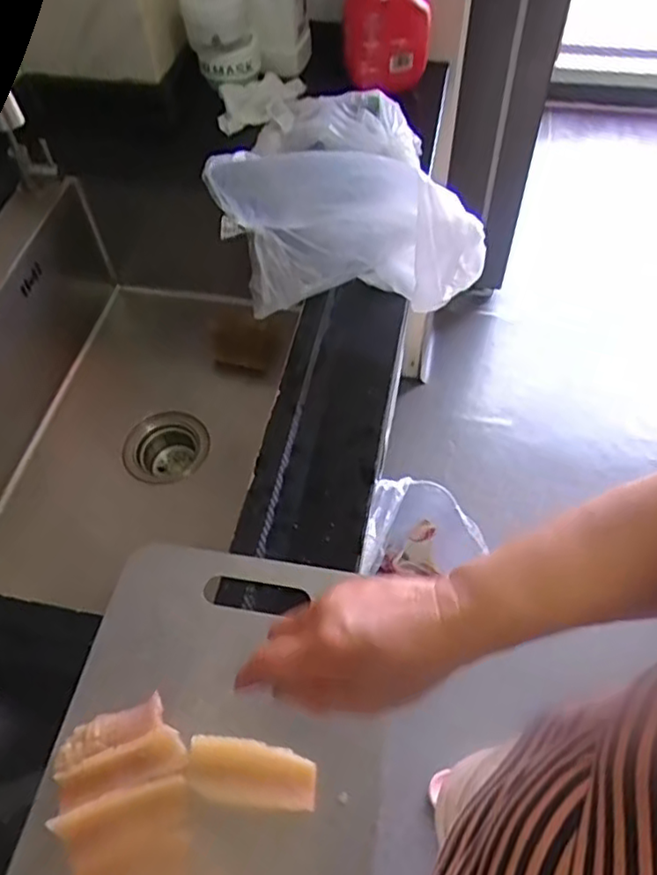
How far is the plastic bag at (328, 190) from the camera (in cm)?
71.4
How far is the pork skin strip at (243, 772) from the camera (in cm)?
45.1
